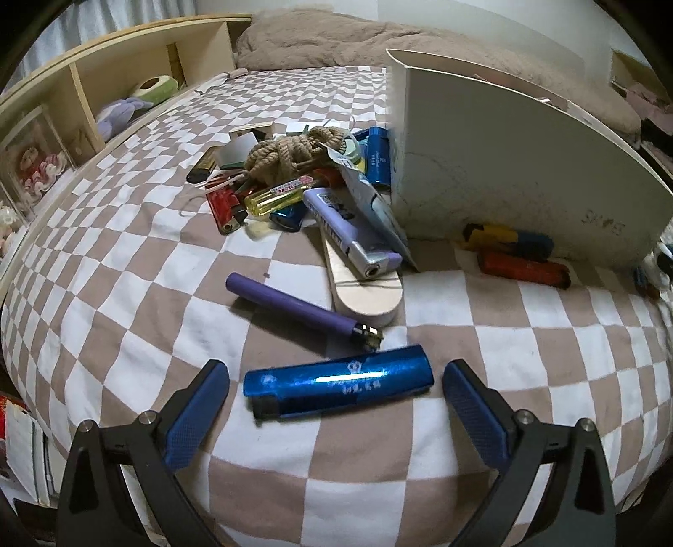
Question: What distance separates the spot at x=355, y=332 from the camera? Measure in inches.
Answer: 4.4 in

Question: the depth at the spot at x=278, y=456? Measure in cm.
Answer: 8.6 cm

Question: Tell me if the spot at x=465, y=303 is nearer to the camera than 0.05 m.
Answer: No

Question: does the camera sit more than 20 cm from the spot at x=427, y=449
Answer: No

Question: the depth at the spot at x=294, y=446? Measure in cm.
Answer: 8.9 cm

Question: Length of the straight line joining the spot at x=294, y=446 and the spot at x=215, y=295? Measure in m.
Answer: 0.091 m

